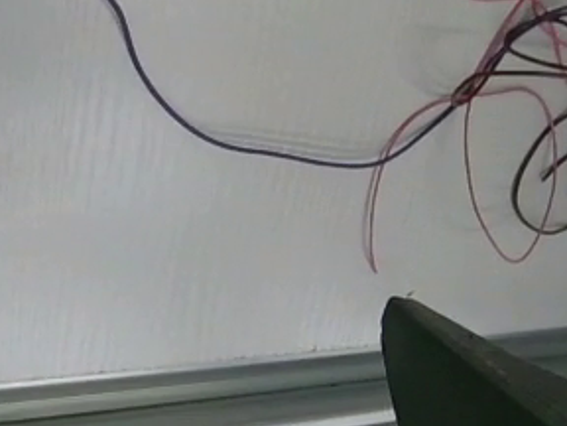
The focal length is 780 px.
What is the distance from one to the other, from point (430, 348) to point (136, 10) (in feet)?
0.552

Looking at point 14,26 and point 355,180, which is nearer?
point 14,26

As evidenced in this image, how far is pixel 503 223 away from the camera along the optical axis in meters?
0.381

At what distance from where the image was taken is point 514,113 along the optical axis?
350 millimetres

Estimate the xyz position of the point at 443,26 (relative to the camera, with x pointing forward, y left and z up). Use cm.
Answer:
(31.0, -6.0, 7.2)

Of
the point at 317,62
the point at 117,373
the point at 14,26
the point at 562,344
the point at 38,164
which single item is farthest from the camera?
the point at 562,344

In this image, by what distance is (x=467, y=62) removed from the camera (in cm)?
32.4

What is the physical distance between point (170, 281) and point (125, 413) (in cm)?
6.8

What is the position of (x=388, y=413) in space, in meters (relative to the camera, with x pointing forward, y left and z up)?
(0.410, -0.052, -0.105)

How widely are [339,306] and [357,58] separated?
11.7cm

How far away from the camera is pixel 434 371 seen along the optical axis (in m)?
0.123

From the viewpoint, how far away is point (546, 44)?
1.115 feet

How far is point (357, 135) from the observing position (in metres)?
0.315

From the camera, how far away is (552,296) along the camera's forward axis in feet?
1.398

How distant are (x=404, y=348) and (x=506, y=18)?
0.729 feet

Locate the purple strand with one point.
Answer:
(130, 48)

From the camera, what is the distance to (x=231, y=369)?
0.343 m

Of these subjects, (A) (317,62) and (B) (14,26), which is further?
(A) (317,62)
